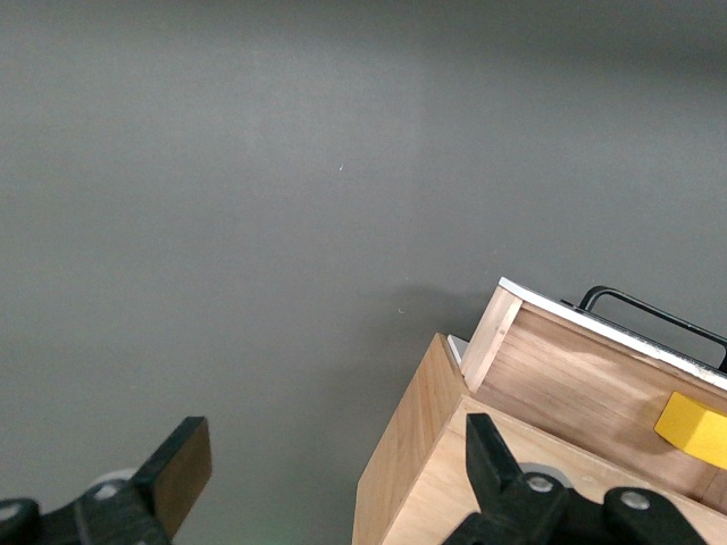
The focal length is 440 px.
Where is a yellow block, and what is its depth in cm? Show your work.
Location: (693, 426)
Opposite edges: (687, 453), (708, 408)
Size in the image = √((708 − 687)² + (453 − 408)²) = 50 px
Real size ≈ 5.0 cm
Depth = focal length × real size / size in the image = 440 × 5.0 / 50 = 44.0 cm
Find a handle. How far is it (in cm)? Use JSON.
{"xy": [596, 292], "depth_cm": 43.0}
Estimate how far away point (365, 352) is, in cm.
60.9
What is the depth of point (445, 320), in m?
0.597
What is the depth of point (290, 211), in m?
0.581
